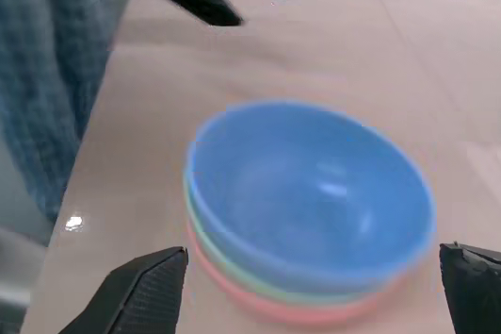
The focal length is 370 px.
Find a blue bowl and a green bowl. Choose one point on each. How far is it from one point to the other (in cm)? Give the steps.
Blue bowl: pixel (306, 197), depth ≈ 26.5 cm
Green bowl: pixel (258, 287), depth ≈ 18.2 cm
Gap in the image plane ≈ 5.6 cm
Depth gap = 26.5 - 18.2 = 8.3 cm
Total distance = √(gap in the image plane² + depth gap²) = √(5.6² + 8.3²) = 10.0 cm
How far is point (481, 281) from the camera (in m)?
0.079
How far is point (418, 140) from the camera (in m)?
0.373
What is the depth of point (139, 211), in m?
0.265
